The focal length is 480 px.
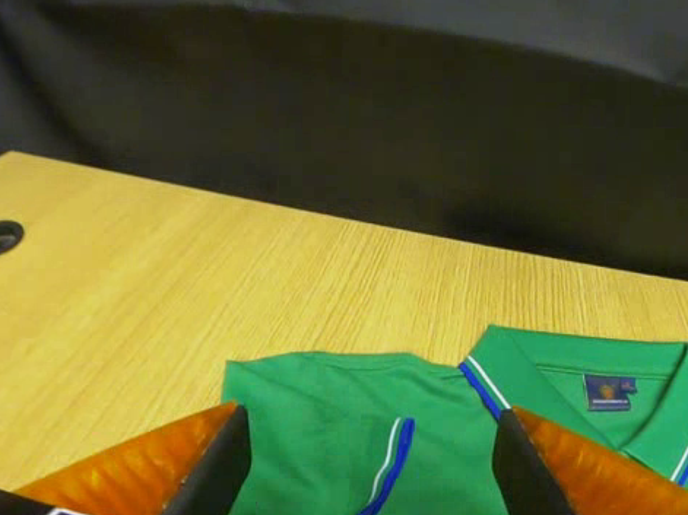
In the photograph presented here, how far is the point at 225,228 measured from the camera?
1.215 ft

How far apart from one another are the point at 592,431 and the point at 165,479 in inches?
8.48

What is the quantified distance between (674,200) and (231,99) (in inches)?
15.16

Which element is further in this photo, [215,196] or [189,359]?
[215,196]

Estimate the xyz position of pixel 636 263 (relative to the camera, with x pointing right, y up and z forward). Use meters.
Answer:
(0.265, -0.008, 0.367)

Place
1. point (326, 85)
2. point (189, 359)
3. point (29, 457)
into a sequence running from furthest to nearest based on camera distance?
point (326, 85) > point (189, 359) > point (29, 457)

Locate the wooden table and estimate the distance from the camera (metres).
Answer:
(75, 321), 0.264 metres

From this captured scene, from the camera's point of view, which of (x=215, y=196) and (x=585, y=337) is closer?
(x=585, y=337)

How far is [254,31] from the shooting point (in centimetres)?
31.6

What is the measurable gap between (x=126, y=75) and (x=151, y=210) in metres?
0.144

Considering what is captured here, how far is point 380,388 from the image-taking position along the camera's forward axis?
24.4 cm

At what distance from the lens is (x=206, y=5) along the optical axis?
307 mm

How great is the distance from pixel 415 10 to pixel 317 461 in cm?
31.8

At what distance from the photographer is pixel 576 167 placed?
32.6 centimetres

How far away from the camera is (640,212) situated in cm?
33.6

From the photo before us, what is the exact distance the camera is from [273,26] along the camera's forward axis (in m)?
0.310

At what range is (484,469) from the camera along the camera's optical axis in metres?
0.201

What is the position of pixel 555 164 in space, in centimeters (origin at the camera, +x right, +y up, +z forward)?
(16.3, 8.2, 32.9)

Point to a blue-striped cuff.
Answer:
[370, 511]
